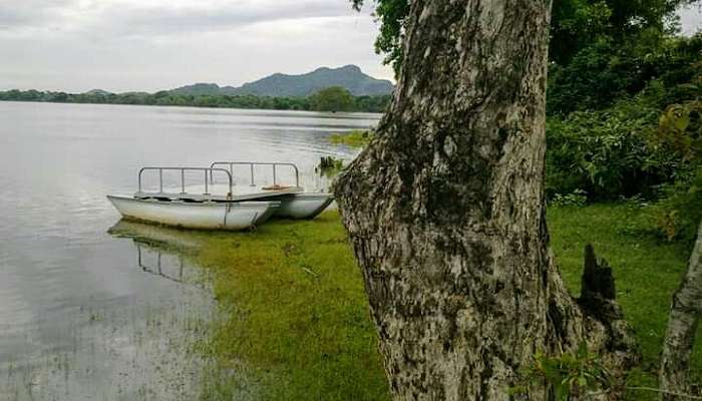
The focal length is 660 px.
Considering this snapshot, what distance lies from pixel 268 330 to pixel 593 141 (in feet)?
32.9

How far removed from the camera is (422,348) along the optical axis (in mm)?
3193

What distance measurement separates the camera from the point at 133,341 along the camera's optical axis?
9.36 meters

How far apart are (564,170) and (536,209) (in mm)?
15013

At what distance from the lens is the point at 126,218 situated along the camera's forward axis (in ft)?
63.3

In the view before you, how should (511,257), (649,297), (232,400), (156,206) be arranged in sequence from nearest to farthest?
(511,257) → (232,400) → (649,297) → (156,206)

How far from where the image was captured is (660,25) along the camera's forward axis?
26828 millimetres

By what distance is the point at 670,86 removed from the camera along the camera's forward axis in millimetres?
15984

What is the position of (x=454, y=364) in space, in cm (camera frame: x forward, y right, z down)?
(313, 50, 78)

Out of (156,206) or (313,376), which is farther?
(156,206)

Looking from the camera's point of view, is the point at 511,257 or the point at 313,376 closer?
the point at 511,257

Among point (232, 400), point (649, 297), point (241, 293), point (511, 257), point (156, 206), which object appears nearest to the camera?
point (511, 257)

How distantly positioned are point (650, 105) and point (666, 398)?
13568mm

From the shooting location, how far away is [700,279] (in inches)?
131

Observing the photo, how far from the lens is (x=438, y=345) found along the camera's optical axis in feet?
10.3

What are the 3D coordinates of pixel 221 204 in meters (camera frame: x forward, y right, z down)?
(16.73, -3.32, 0.09)

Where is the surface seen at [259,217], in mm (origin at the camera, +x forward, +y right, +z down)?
(16859, -2360, 426)

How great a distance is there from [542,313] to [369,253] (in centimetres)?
91

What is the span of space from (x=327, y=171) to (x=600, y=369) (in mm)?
29147

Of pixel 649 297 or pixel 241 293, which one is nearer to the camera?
pixel 649 297

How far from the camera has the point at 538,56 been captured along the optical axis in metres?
3.20

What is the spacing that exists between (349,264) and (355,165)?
31.4ft

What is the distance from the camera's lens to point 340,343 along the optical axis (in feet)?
27.9
